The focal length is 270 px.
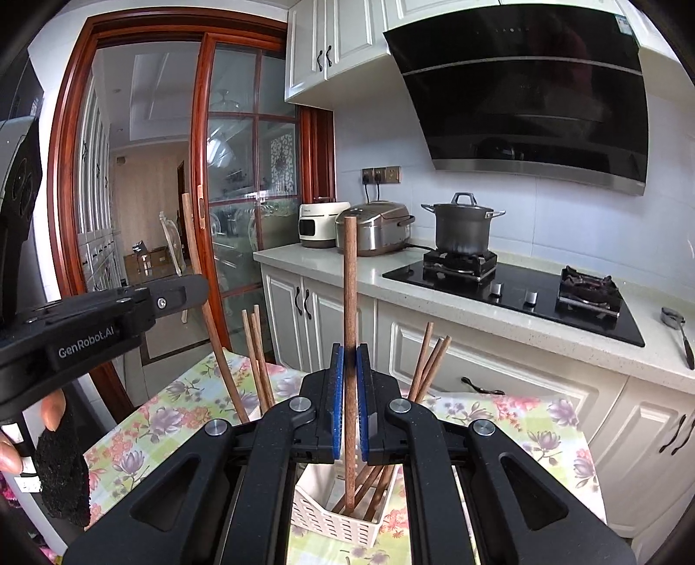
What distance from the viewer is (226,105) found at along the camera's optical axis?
1.107 meters

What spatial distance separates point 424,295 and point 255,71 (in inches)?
62.46

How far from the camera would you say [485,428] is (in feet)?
0.212

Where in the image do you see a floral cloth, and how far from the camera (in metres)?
(143,417), 0.353 metres

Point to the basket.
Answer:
(335,520)

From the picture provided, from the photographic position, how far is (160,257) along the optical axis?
455.3 centimetres

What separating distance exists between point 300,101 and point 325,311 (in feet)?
3.812

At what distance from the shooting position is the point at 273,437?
6.3 centimetres

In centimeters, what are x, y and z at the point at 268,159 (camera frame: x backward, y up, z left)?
(-139.7, 74.9, 47.6)

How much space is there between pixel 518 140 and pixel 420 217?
2.080 ft

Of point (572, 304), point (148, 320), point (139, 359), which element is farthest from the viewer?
point (139, 359)

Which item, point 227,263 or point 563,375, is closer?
point 563,375

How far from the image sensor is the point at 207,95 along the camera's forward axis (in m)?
0.977

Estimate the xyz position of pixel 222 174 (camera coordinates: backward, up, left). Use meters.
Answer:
(-1.227, 0.598, 0.676)

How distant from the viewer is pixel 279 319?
132.2 centimetres

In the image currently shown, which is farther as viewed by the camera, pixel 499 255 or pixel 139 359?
pixel 139 359

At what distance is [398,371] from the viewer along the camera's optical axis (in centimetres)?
82.1

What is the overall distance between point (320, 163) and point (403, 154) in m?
0.585

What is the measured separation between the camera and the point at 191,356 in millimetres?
1799
